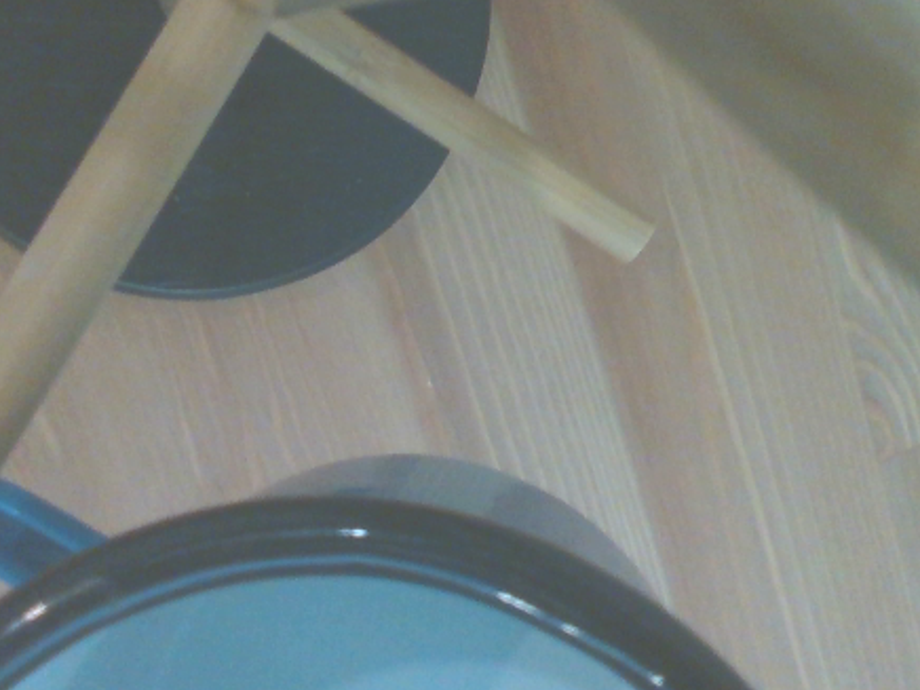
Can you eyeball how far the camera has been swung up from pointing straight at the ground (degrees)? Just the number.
19
